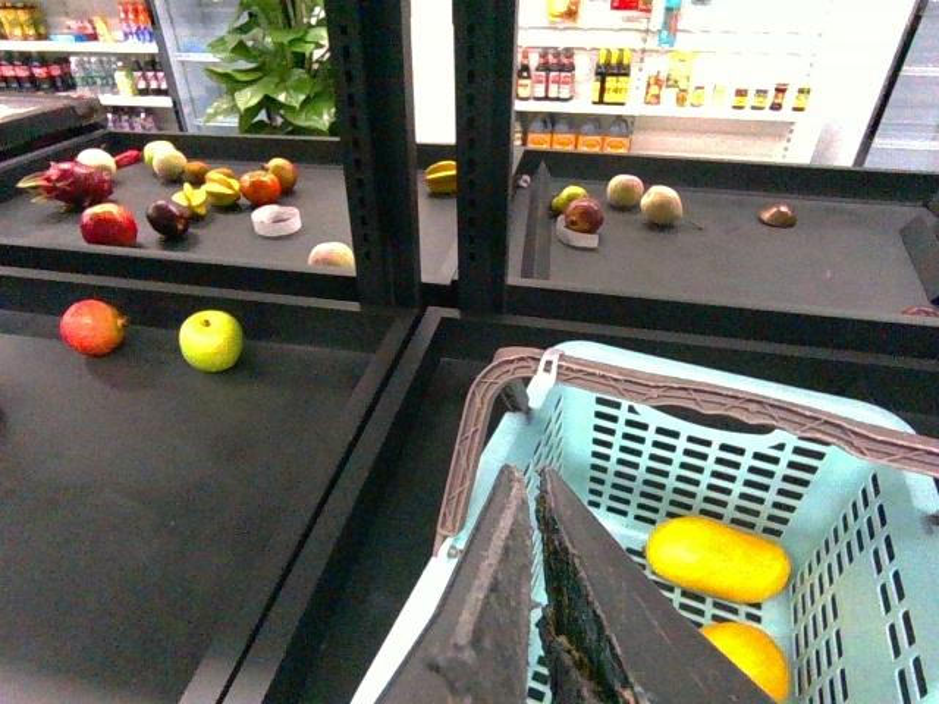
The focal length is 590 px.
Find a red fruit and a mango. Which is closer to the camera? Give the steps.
Red fruit: at (93, 326), depth ≈ 81.8 cm
Mango: at (719, 556), depth ≈ 49.9 cm
Depths: 49.9 < 81.8
Closer: mango
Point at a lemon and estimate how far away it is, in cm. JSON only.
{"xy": [748, 656], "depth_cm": 42.9}
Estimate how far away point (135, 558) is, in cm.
55.8
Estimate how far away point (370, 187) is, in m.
0.726
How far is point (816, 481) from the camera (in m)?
0.485
